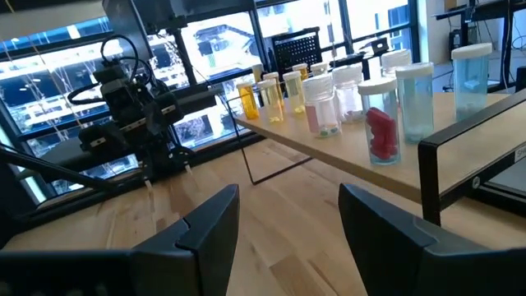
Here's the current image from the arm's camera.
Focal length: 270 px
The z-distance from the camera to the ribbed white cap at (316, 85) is 27 cm.
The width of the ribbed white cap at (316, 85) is 3 cm.
